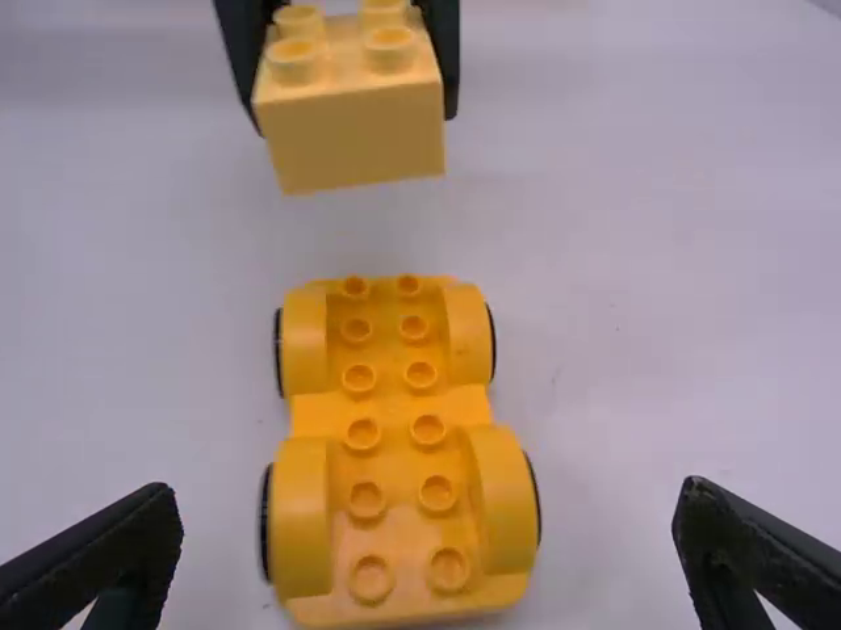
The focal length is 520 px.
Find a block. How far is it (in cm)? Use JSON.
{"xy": [359, 137], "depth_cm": 9.1}
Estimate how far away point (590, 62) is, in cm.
33.5
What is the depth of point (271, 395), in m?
0.16
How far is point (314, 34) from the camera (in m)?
0.10
